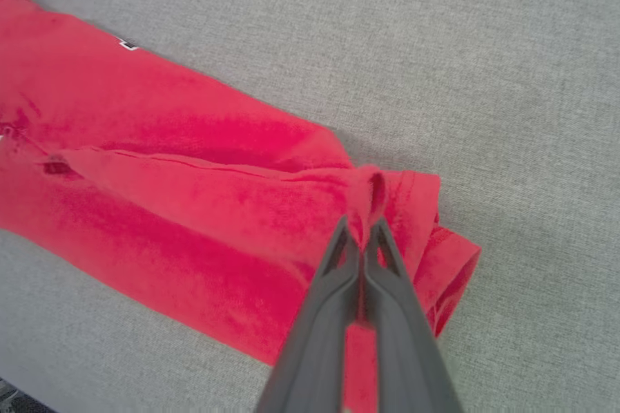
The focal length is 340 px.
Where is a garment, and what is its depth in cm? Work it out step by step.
Position in the image: (92, 148)
Edge pixels: (111, 287), (212, 79)
Apparent span = √((212 - 111)² + (287 - 79)²) = 231 px
True span ≈ 13.0 cm
Distance from the camera = focal length · true span / apparent span = 340 · 13.0 / 231 = 19.1 cm
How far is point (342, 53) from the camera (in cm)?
20.7
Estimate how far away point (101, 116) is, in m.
0.200
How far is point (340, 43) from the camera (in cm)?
20.9
